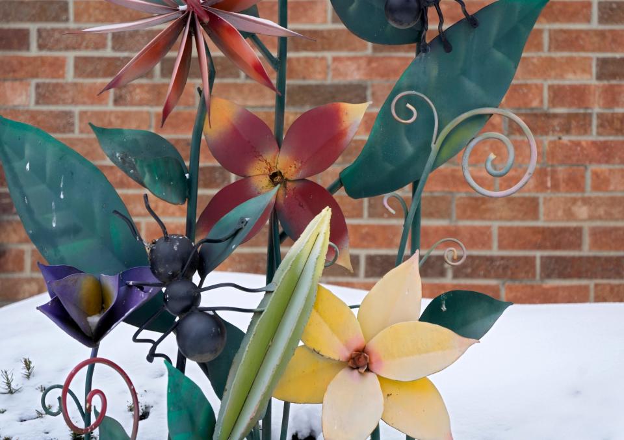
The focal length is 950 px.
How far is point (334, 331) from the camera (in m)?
1.40
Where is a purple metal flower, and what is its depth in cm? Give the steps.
Position in the image: (93, 300)
Edges: (37, 308), (159, 290)
Apparent size = √((159 − 37)² + (308 − 290)²) = 123 px
Real size ≈ 17.6 cm
Depth = focal length × real size / apparent size = 950 × 17.6 / 123 = 135.9 cm
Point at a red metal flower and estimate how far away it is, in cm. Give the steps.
Position in the image: (281, 166)
Edges: (212, 154), (325, 168)
Apparent size = √((325 − 212)² + (168 − 154)²) = 114 px
Real size ≈ 17.9 cm
Depth = focal length × real size / apparent size = 950 × 17.9 / 114 = 149.2 cm
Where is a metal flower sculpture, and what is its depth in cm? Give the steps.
Position in the image: (375, 361)
Edges: (283, 400), (439, 325)
Apparent size = √((439 − 283)² + (400 − 325)²) = 173 px
Real size ≈ 25.2 cm
Depth = focal length × real size / apparent size = 950 × 25.2 / 173 = 138.4 cm
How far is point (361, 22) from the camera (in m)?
1.53
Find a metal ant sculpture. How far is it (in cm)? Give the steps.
Position in the image: (184, 292)
Edges: (145, 195), (205, 361)
Apparent size = √((205 − 145)² + (361 − 195)²) = 177 px
Real size ≈ 24.7 cm
Depth = focal length × real size / apparent size = 950 × 24.7 / 177 = 132.6 cm
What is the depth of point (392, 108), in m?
1.47
